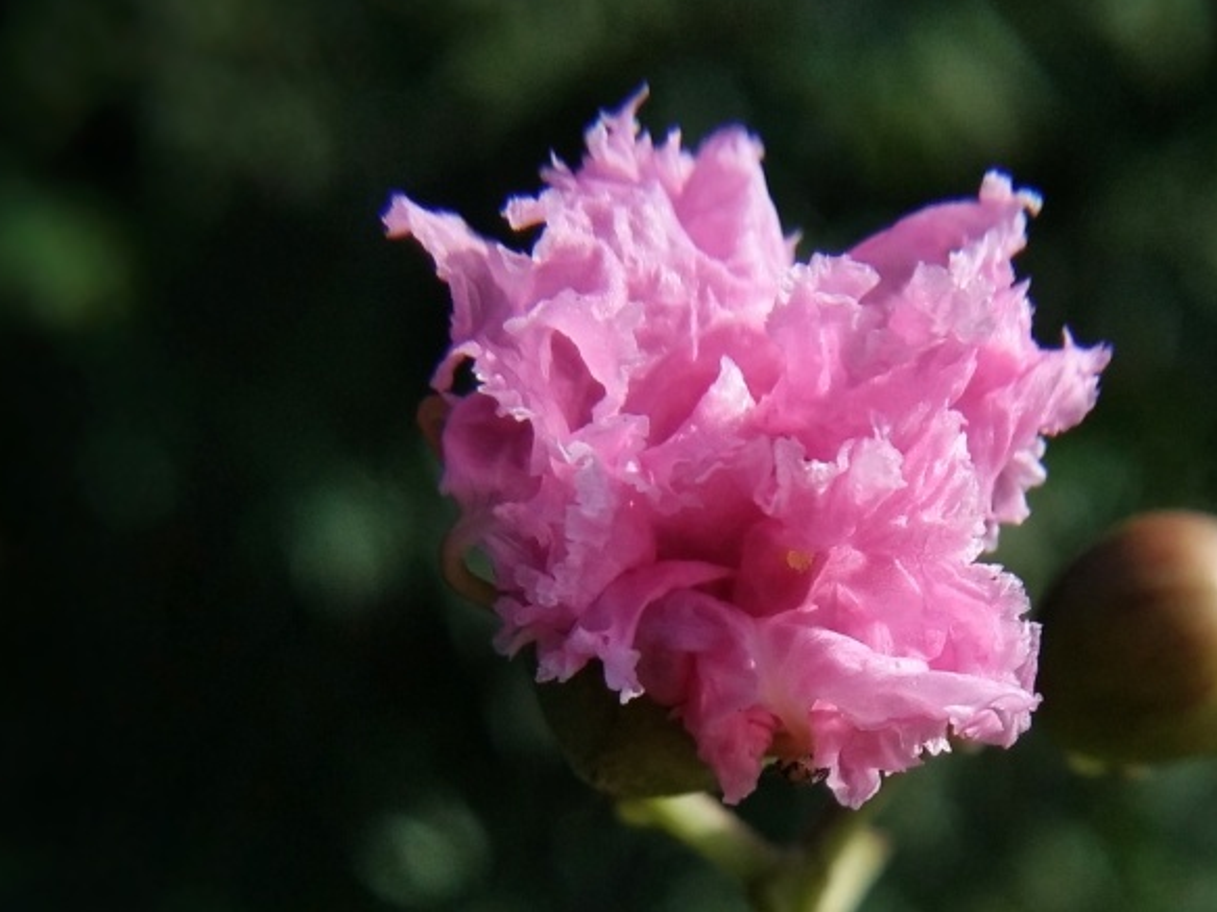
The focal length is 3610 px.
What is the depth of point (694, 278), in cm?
11.0
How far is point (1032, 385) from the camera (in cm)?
11.1
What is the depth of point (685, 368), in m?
0.109
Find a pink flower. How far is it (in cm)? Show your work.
Pixel: (752, 451)
Edge pixels: (393, 201), (1028, 708)
Size in the image = sqrt((1028 - 393)**2 + (708 - 201)**2) = 813 px
Real size ~ 2.5 cm
Depth = focal length * real size / size in the image = 3610 * 2.5 / 813 = 11.1 cm
